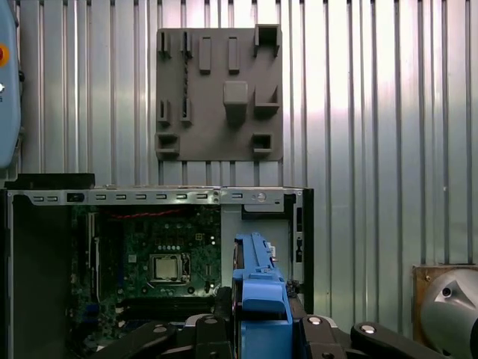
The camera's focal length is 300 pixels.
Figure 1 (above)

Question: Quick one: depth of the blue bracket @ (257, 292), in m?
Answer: 0.120m

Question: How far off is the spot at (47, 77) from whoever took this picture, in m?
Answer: 0.488m

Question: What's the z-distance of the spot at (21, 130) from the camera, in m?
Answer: 0.466m

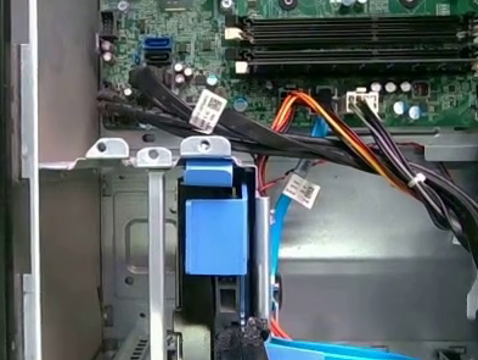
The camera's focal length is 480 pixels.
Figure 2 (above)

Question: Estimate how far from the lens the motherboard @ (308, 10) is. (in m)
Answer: 0.300m

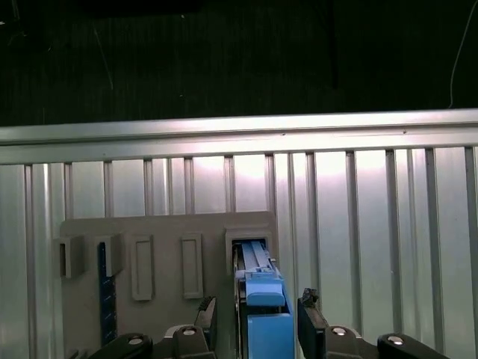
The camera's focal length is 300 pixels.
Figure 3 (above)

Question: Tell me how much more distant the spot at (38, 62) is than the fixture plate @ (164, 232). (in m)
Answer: 0.809m

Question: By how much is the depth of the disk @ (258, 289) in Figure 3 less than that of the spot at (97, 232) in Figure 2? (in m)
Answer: 0.178m

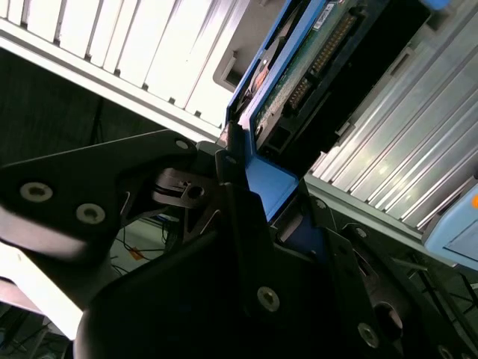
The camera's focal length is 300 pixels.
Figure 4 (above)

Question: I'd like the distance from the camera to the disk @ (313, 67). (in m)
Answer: 0.116m

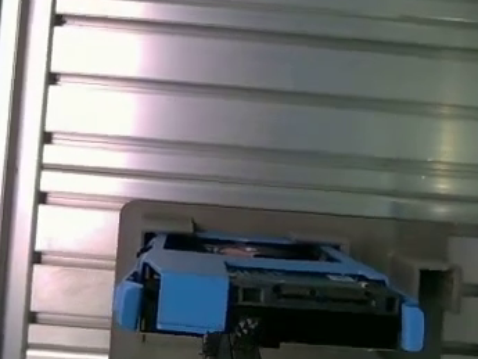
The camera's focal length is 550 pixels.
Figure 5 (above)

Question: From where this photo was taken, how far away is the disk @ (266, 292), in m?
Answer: 0.217m

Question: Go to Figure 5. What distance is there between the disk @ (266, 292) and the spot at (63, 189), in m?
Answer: 0.194m

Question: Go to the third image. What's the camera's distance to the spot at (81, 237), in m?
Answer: 0.274m

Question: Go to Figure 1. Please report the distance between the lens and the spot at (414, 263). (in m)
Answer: 0.489m

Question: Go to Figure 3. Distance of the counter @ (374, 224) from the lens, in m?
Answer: 0.288m

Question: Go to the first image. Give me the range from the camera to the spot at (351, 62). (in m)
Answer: 0.490m

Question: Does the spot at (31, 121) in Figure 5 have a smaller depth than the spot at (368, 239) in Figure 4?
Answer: no

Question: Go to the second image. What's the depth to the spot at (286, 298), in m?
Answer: 0.326m

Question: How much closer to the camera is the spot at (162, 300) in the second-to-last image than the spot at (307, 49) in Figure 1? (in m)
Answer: 0.430m

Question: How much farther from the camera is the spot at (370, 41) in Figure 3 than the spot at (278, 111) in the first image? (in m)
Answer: 0.612m

